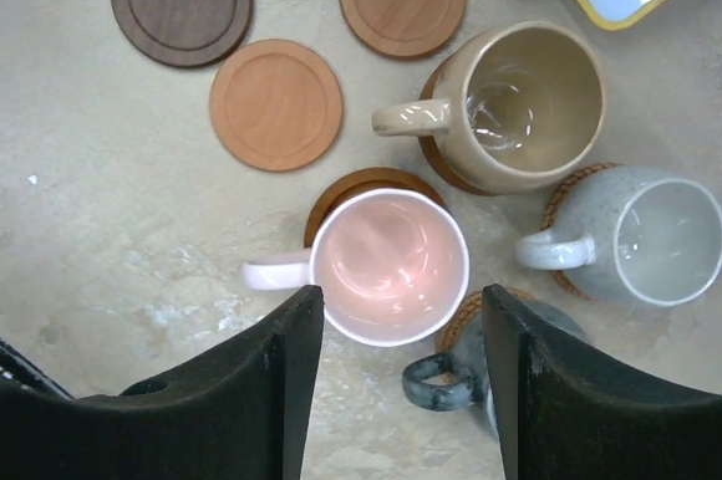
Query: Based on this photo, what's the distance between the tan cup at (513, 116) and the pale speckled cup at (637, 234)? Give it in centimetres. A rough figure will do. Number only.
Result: 13
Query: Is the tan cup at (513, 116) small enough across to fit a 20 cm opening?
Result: yep
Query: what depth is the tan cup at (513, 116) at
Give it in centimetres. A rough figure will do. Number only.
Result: 35
